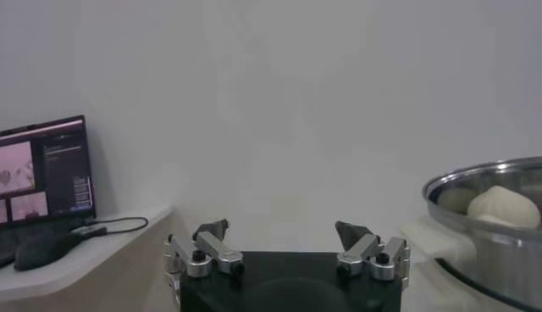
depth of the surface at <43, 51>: 0.669 meters
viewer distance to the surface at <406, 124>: 0.621 meters
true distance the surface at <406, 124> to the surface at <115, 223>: 0.655 meters
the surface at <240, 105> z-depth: 0.645 meters
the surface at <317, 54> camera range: 0.626 meters
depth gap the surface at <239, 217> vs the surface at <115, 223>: 0.105 meters
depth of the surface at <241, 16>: 0.632 meters
